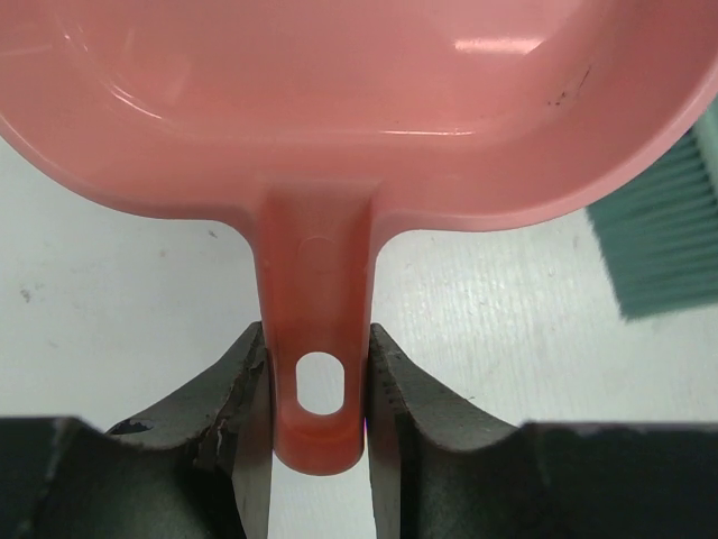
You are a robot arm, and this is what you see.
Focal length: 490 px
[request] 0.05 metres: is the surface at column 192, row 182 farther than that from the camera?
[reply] Yes.
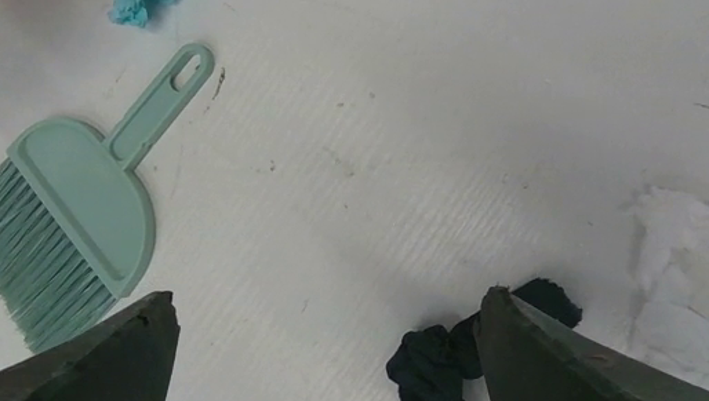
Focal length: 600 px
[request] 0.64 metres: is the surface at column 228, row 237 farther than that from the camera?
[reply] No.
